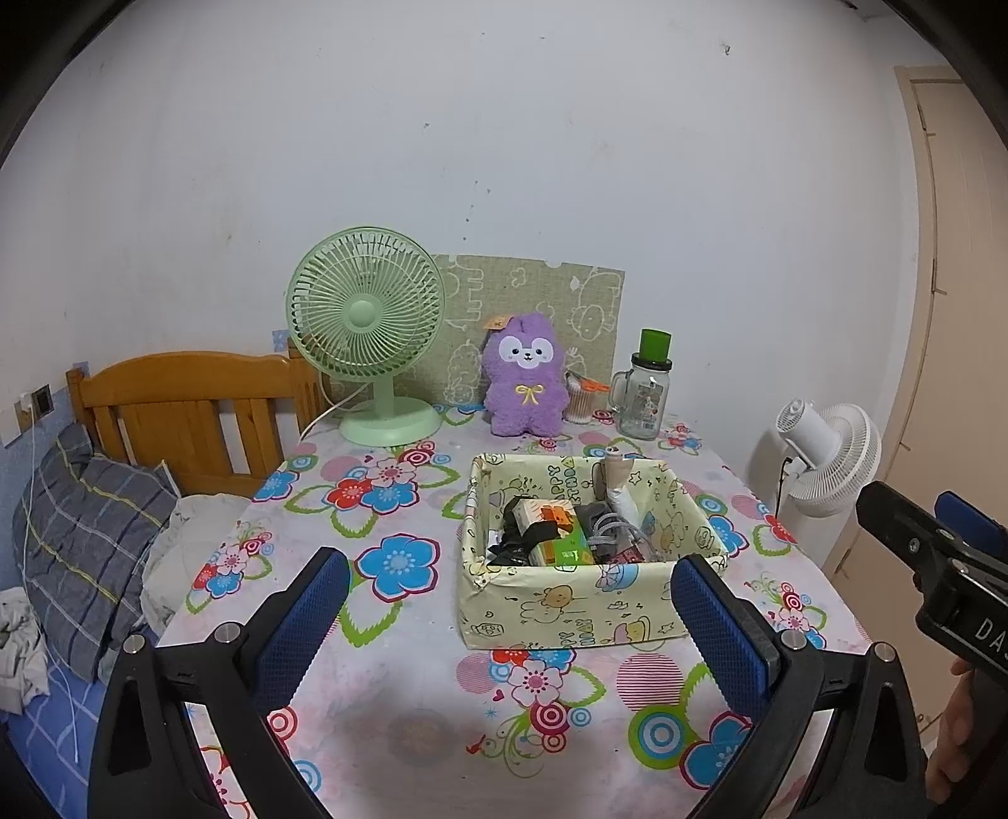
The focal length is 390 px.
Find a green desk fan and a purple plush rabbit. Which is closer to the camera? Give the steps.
Green desk fan: at (365, 297), depth ≈ 44.3 cm
Purple plush rabbit: at (523, 356), depth ≈ 63.3 cm
Compare the depths: 44.3 < 63.3
Closer: green desk fan
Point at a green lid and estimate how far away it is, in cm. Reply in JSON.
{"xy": [656, 342], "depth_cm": 59.7}
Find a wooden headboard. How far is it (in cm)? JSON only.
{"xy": [183, 411], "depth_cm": 67.1}
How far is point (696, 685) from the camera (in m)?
0.243
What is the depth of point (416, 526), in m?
0.418
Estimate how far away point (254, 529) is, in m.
0.373
